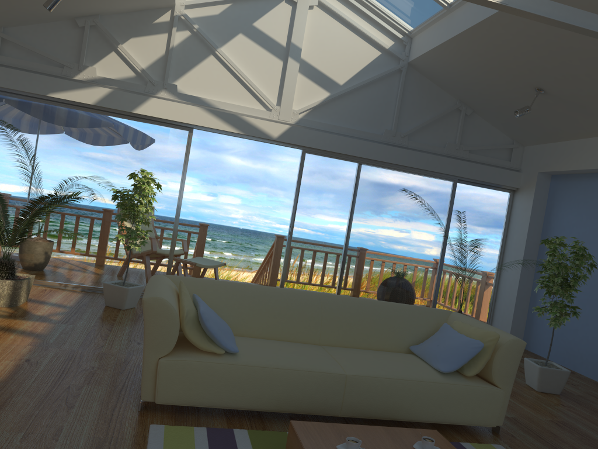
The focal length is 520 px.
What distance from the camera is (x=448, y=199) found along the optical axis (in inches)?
259

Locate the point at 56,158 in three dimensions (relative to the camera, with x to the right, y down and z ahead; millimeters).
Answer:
(-2601, -706, 5566)

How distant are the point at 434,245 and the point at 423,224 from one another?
0.32 metres

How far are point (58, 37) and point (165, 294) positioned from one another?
390cm

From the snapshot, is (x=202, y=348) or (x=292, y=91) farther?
(x=292, y=91)

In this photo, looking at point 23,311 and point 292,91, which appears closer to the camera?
point 23,311

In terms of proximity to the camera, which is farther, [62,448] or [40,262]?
[40,262]

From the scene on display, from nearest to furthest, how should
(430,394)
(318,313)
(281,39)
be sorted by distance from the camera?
(430,394) → (318,313) → (281,39)

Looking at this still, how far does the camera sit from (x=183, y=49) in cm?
577

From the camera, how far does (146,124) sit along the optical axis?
575 centimetres

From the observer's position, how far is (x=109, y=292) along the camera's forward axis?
5.10 metres

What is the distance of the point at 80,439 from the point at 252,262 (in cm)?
1025

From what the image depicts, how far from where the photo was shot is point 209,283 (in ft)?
11.9

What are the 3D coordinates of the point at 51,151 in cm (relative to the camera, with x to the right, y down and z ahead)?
(-265, -79, 555)

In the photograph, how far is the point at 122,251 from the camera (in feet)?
19.0

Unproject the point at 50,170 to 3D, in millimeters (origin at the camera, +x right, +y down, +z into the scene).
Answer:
(-2666, -580, 5557)

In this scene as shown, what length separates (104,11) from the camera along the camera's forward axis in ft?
17.9

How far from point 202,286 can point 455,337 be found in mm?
1764

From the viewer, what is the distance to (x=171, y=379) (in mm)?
2817

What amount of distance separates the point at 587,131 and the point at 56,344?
5537mm

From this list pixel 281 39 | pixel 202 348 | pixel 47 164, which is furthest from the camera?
pixel 281 39

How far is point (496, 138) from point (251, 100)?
3220mm

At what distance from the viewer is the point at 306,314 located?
12.0 ft
